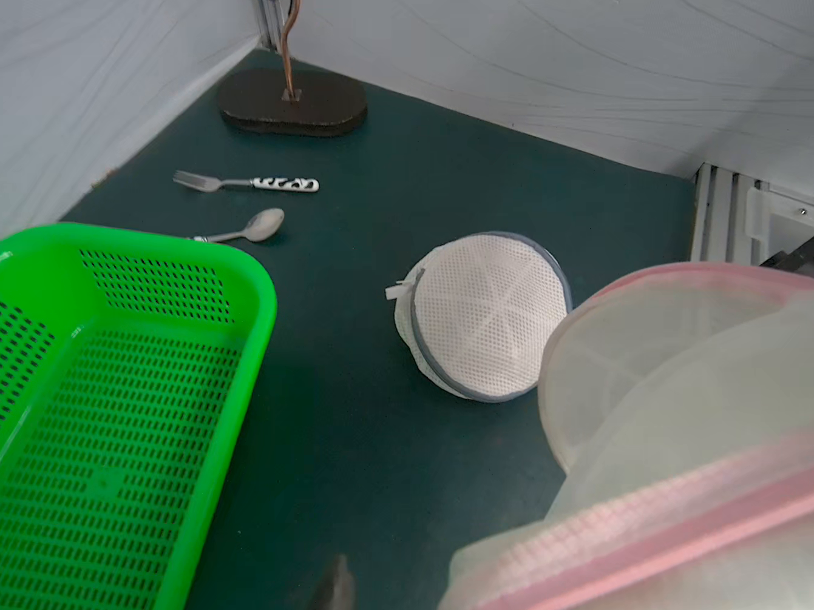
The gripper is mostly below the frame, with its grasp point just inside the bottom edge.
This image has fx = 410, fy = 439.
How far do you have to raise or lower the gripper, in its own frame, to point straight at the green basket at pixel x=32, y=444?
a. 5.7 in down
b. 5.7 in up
a
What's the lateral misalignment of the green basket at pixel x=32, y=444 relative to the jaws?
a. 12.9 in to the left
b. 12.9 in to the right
a
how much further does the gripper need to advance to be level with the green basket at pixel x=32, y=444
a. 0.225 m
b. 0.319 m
a
